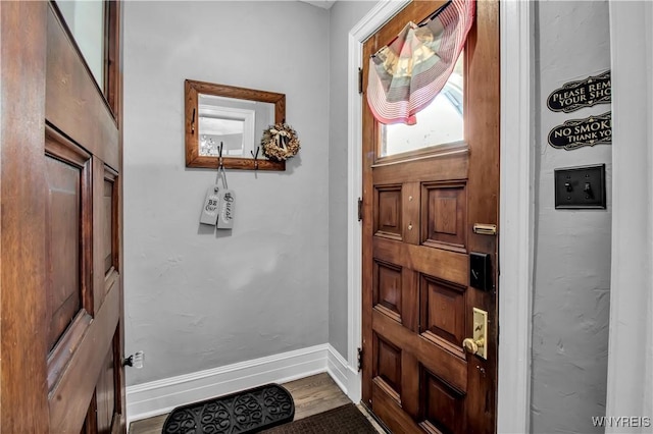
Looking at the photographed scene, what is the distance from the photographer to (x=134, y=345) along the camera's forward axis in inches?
67.2

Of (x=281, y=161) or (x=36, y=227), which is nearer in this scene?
(x=36, y=227)

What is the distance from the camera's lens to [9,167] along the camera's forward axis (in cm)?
30

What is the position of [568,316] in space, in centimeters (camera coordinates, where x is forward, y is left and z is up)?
(86, -68, -28)

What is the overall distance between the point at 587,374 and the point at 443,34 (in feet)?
4.09

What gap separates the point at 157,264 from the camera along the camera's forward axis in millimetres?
1761

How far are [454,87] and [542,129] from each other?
17.5 inches

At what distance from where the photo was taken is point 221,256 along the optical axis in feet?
6.27

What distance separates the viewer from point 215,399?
186 centimetres

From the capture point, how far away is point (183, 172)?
1.80 metres

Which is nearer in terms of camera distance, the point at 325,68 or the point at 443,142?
the point at 443,142

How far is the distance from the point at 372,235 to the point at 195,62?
1.45 metres

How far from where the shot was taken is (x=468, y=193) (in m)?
1.16

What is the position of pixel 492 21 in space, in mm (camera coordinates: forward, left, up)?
(1042, -561, 662)

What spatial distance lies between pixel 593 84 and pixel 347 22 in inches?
60.1

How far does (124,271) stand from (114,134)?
0.95 metres

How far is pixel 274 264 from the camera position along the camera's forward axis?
6.73 ft

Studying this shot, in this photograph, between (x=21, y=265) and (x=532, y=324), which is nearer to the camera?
(x=21, y=265)

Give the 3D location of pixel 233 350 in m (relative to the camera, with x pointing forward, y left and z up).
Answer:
(1.96, 0.59, -0.85)

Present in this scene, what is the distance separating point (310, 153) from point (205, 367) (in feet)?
4.99

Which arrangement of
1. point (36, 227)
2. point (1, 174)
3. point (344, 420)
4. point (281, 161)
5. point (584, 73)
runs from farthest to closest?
point (281, 161), point (344, 420), point (584, 73), point (36, 227), point (1, 174)

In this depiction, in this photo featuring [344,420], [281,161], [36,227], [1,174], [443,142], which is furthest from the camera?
[281,161]

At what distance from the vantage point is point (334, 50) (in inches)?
82.1
